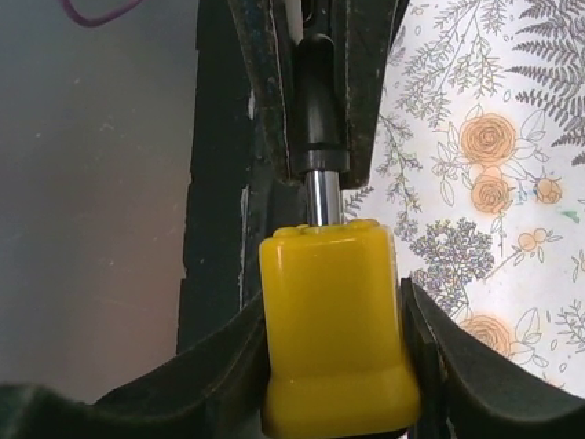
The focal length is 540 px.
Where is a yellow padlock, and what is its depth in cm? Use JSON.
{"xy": [342, 373], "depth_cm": 9.1}
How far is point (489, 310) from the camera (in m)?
0.375
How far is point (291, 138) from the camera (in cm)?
10.2
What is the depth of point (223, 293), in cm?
43.1
